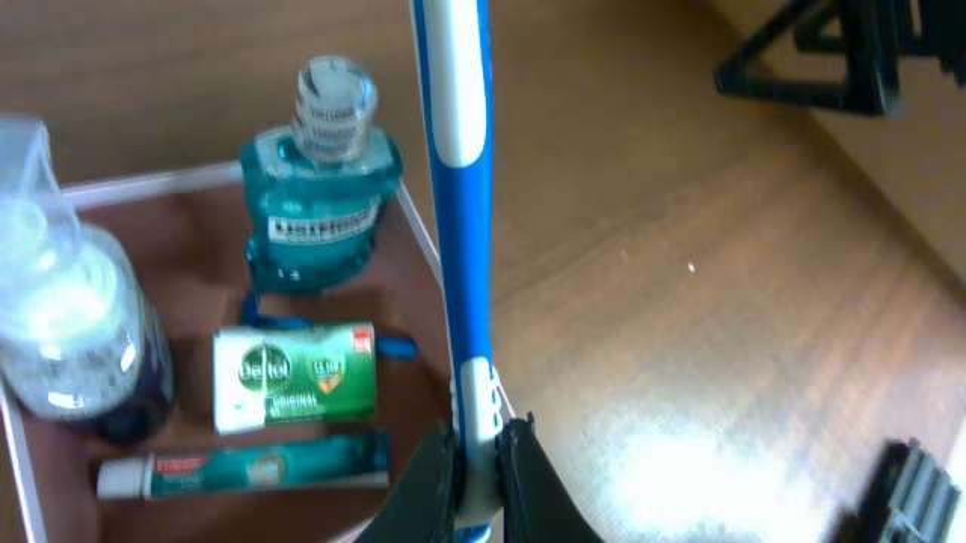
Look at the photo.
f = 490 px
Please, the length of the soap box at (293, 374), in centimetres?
8.6 centimetres
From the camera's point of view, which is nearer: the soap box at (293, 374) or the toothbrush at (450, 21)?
The toothbrush
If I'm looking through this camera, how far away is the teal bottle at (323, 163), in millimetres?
216 millimetres
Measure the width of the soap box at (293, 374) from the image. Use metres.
0.052 metres
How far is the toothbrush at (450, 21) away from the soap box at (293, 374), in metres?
0.256 metres
